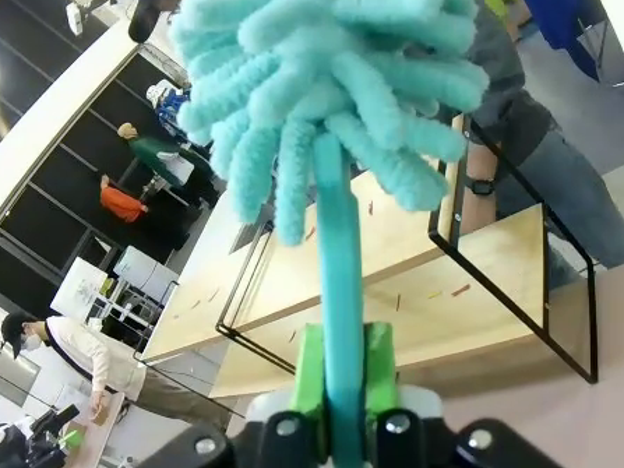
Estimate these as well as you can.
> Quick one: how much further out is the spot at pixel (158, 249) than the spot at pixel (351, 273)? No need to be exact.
5.4 m
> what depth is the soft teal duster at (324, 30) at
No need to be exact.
0.1 m
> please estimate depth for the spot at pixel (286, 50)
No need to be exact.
0.1 m
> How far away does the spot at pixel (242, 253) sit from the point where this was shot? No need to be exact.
0.9 m
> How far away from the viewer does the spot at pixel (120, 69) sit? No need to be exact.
5.2 m
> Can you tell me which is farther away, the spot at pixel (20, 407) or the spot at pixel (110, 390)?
The spot at pixel (20, 407)
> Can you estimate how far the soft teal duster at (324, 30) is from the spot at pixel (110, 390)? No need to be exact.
2.5 m
